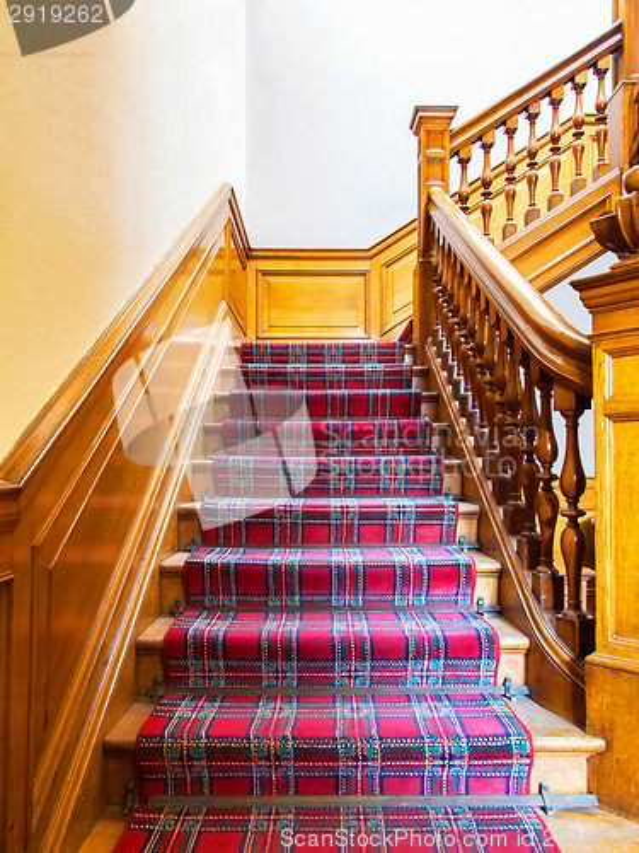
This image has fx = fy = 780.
the stair riser @ (x=542, y=770) range from camera	1.80 m
the tartan carpet runner @ (x=334, y=744) depth	1.79 m
depth of the stair tread @ (x=523, y=710)	1.94 m
